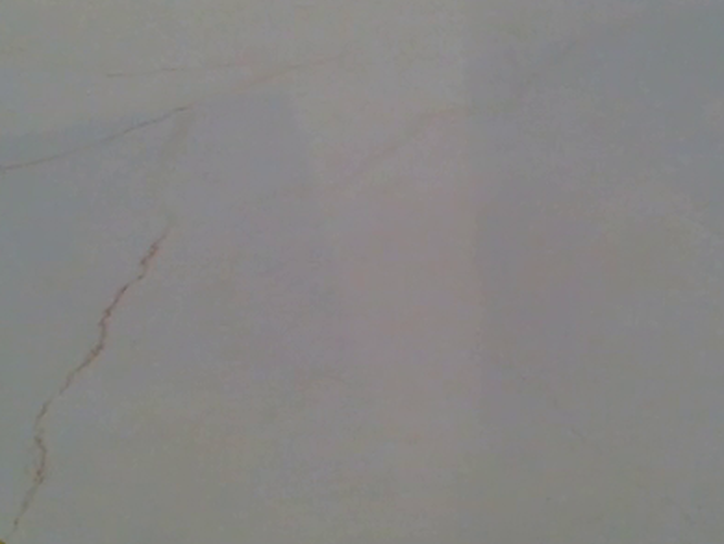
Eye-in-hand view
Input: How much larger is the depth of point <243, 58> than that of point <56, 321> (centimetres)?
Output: Along the depth axis, point <243, 58> lies beyond point <56, 321> by 7.7cm.
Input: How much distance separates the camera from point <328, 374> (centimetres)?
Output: The distance between the lens and point <328, 374> is 18.6cm.
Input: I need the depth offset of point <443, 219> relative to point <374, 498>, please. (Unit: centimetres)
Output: The extra depth of point <443, 219> over point <374, 498> is 5.4cm.
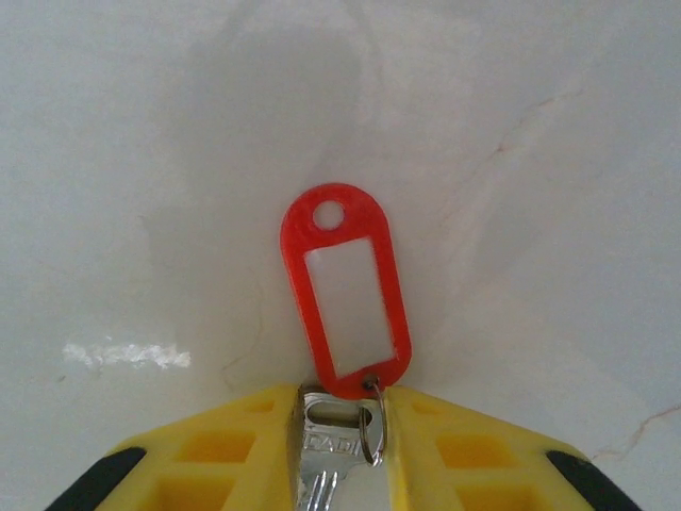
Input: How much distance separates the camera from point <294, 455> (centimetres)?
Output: The distance between the lens and point <294, 455> is 8.5cm.
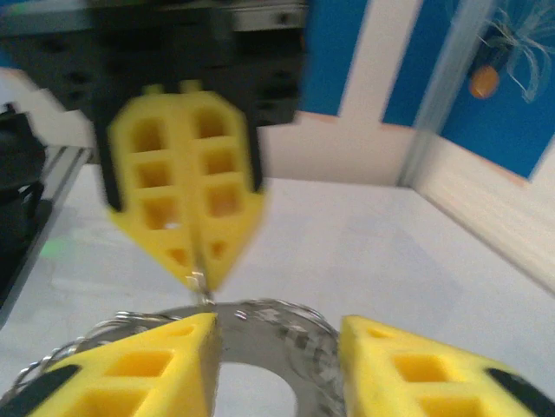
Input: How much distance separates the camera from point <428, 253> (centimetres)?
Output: The distance between the lens and point <428, 253> is 55.9cm.
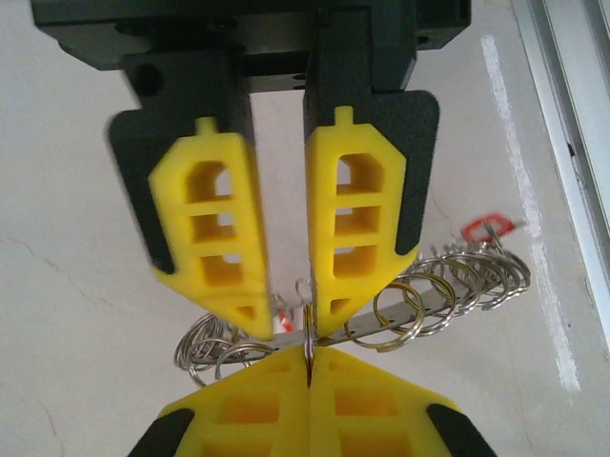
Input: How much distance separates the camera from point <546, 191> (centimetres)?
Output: The distance between the lens and point <546, 191> is 23.5cm.
